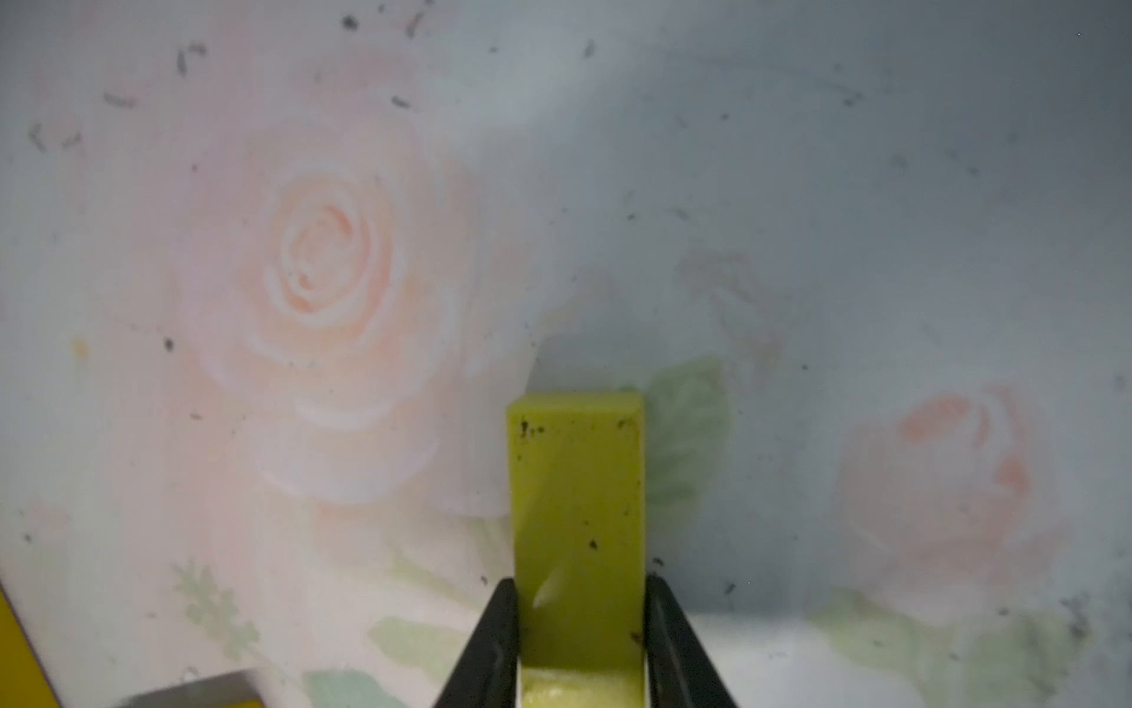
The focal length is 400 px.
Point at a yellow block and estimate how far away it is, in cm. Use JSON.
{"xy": [575, 436], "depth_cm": 7.9}
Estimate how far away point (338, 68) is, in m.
0.092
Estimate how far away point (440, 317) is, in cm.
9.7
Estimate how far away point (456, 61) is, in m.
0.087
